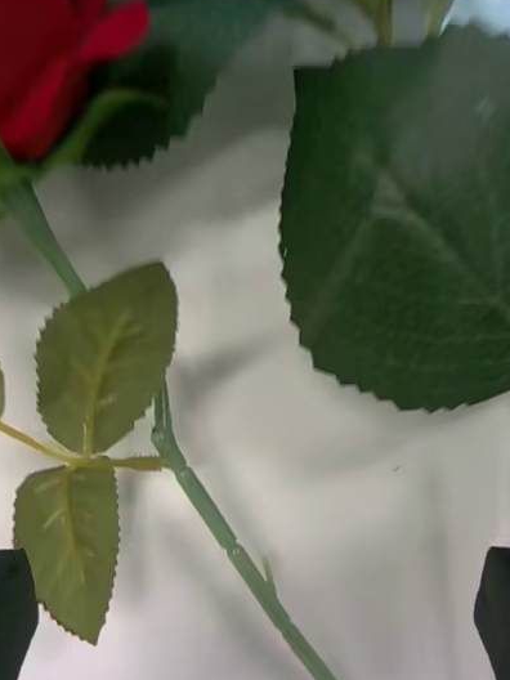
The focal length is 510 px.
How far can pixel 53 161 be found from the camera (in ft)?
0.39

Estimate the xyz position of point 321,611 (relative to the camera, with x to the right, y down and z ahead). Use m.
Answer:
(0.023, 0.095, 0.181)

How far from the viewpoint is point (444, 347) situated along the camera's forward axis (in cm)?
13.2

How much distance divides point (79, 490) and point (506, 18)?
0.16m

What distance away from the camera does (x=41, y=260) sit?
15.9 centimetres

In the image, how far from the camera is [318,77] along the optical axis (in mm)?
129

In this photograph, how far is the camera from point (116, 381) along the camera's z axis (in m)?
0.12

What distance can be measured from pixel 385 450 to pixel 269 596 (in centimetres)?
6.5

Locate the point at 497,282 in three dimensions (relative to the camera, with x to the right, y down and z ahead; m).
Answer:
(0.059, -0.014, 0.122)

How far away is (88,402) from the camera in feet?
0.41

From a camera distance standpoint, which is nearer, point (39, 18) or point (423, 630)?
point (39, 18)

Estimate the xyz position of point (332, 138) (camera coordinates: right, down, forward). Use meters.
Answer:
(0.020, -0.051, 0.125)

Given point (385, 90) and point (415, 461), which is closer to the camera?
point (385, 90)

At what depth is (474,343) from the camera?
13.1 cm

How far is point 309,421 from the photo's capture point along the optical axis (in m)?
0.17

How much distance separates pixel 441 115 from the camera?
110mm

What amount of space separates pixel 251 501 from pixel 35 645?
0.08m

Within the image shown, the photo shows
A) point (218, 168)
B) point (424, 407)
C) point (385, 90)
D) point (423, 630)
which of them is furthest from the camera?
point (423, 630)

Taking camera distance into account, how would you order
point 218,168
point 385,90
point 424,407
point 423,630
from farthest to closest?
point 423,630 > point 218,168 > point 424,407 > point 385,90

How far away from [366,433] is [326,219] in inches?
3.27

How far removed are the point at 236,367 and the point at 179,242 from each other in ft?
0.15

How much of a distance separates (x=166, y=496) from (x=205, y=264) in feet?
0.26

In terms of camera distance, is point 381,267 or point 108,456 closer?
point 381,267
